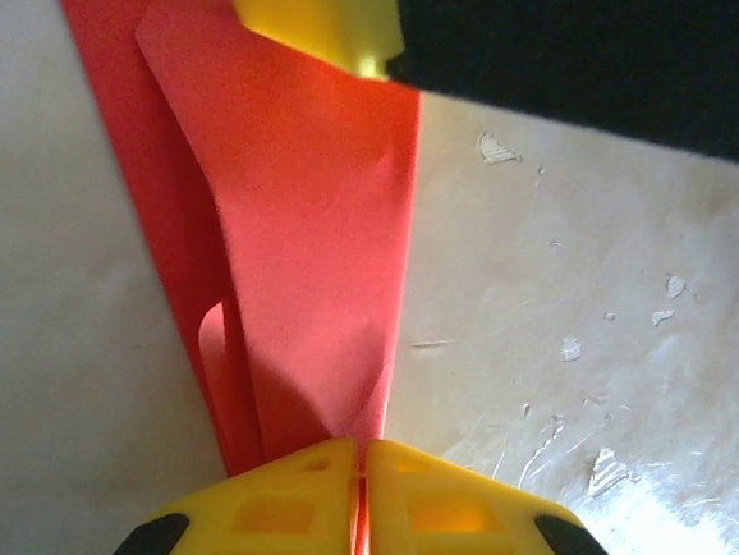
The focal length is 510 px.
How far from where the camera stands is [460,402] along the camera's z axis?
109 mm

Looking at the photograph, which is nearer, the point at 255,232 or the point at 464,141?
the point at 255,232

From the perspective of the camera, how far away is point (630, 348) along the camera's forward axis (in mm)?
140

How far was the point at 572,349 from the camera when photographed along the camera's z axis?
12.7 cm

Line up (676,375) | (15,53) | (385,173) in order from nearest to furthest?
(15,53) < (385,173) < (676,375)

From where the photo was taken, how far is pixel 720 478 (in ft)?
0.592

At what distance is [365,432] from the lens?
0.303 ft

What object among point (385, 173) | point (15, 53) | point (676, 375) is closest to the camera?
point (15, 53)

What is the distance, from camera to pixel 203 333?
0.075 meters

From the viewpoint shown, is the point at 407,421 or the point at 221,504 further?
the point at 407,421

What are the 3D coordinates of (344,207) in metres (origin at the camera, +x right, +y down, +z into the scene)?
(-0.004, -0.012, 0.084)

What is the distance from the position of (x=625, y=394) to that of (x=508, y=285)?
0.060 m

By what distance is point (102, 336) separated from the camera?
7.0 centimetres

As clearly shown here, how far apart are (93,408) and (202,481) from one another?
0.021 meters

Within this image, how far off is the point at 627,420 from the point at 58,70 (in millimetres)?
155

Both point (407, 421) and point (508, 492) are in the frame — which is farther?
point (407, 421)

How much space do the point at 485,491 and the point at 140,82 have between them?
0.242 ft

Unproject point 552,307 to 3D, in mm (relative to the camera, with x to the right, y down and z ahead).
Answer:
(44, 7, 121)

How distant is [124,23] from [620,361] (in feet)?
0.449

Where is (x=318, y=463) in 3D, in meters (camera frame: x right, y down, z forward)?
(-0.008, 0.030, 0.081)

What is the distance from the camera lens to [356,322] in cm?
8.8

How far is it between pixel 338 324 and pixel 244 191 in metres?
0.027

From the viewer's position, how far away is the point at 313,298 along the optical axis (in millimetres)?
83
